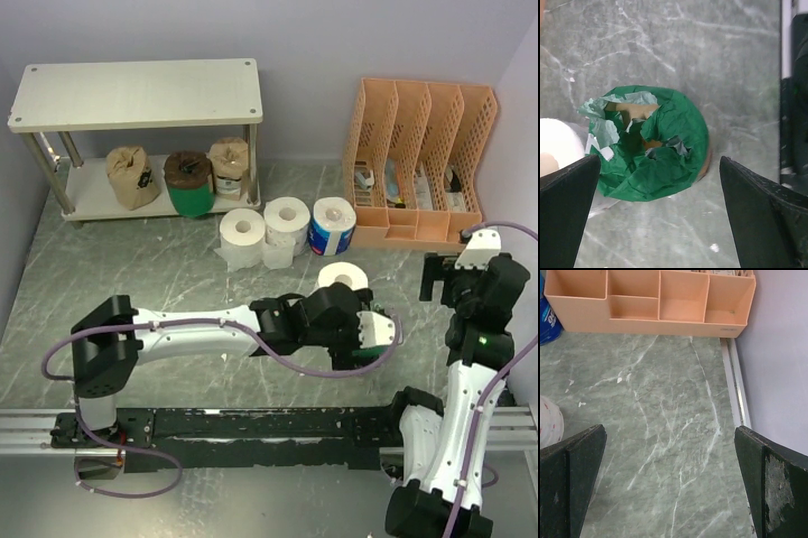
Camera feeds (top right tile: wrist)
**Question:** How far is pixel 749,153 from me, looking through this camera?
**Answer:** 27.7 centimetres.

**Question:** nearer the camera? pixel 786,13 or pixel 601,105
**Answer:** Pixel 601,105.

**Question:** How far away from the viewer does pixel 670,203 sit?
**Answer:** 29.4 centimetres.

**Question:** how far away is pixel 579,258 from the camera in this shot
**Answer:** 31.7 centimetres.

